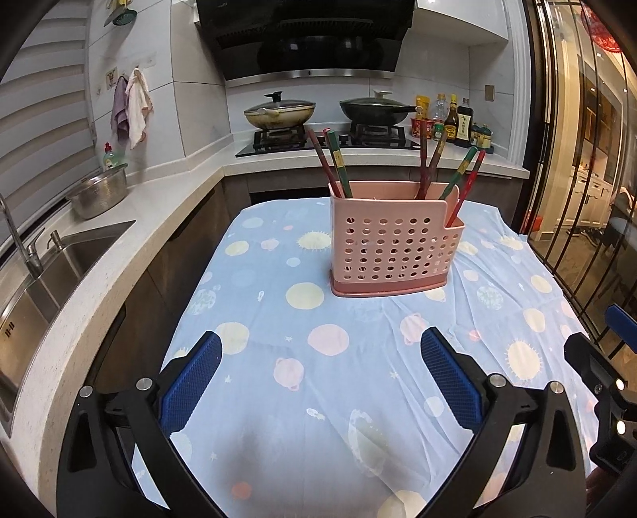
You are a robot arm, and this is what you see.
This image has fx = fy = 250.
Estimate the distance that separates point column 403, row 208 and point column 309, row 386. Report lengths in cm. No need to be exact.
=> 22 centimeters
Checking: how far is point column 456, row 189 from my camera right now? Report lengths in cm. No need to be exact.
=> 30 centimeters
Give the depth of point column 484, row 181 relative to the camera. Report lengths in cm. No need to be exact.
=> 82 centimeters
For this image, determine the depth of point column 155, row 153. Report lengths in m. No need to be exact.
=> 0.71 meters
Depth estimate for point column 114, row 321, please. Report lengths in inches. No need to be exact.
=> 11 inches
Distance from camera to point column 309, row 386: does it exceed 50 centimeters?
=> no
